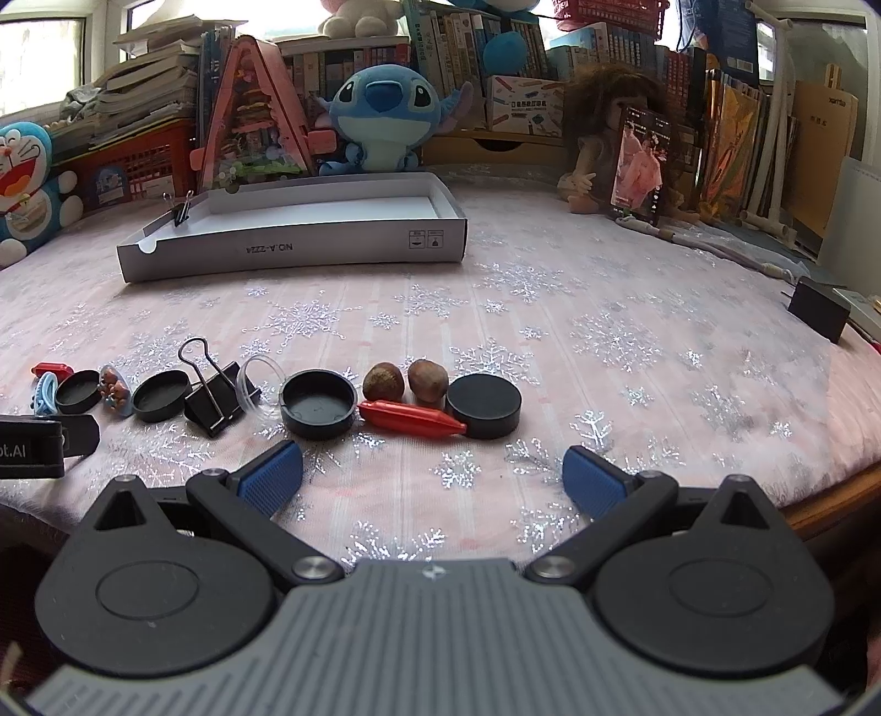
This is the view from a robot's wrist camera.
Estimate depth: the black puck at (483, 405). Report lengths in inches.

6.8 in

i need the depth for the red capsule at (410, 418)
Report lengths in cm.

16.7 cm

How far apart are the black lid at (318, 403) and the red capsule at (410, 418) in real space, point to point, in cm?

4.3 cm

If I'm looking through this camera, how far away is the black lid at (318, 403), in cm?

17.6 cm

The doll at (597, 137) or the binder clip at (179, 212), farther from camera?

the doll

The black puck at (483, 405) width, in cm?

3.2 cm

